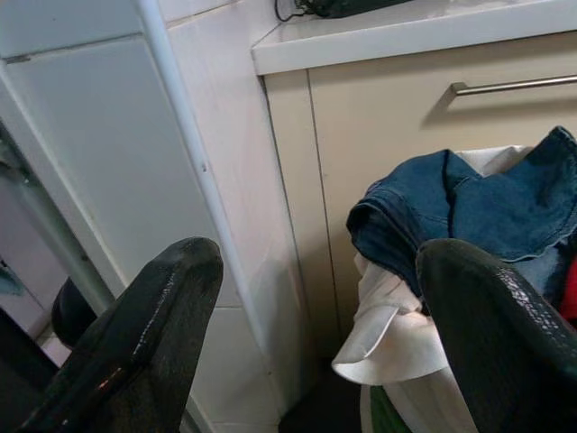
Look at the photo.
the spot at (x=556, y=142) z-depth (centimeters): 39.7
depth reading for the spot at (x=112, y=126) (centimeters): 29.0
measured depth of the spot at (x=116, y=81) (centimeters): 26.7
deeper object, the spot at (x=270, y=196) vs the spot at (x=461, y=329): spot at (x=270, y=196)
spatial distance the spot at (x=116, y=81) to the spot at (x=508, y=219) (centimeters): 36.1
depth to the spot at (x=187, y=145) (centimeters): 29.8
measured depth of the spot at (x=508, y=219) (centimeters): 35.2
